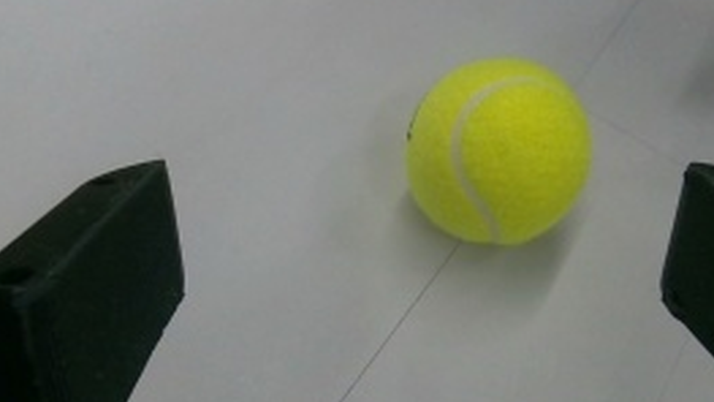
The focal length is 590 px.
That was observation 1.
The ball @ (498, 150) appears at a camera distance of 185 mm.
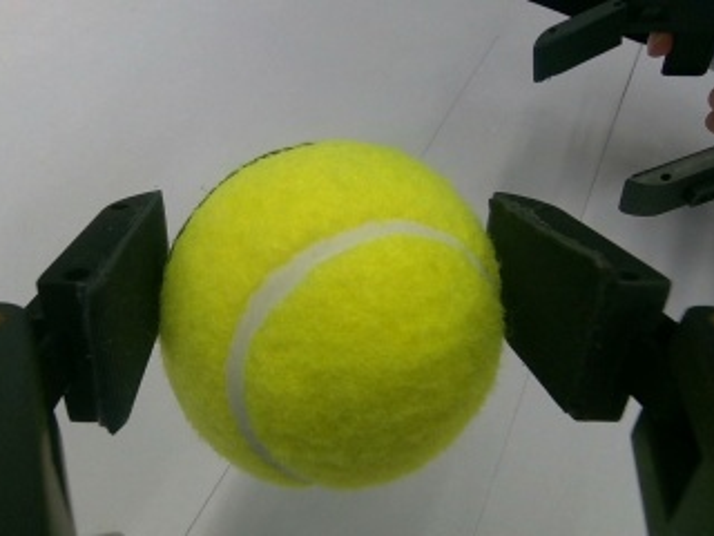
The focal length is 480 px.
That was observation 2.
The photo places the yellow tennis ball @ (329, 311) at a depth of 77 mm.
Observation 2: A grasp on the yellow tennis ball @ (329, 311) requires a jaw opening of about 64 mm.
